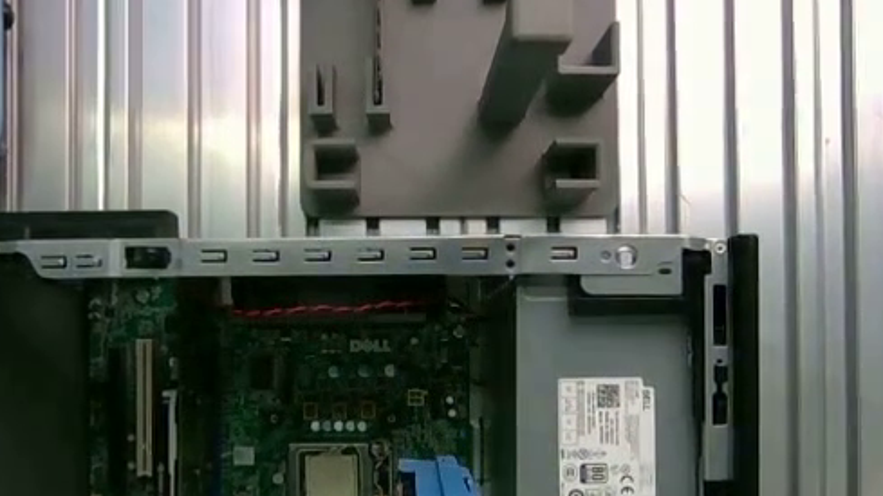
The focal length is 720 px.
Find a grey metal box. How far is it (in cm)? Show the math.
Position in the image: (605, 431)
Endpoints: (517, 433), (696, 433)
Apparent size = 696 − 517 = 179 px
Actual size ≈ 7.9 cm
Depth = focal length × actual size / apparent size = 720 × 7.9 / 179 = 31.8 cm
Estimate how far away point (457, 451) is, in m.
0.455
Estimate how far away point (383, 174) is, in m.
0.464
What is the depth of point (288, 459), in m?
0.452
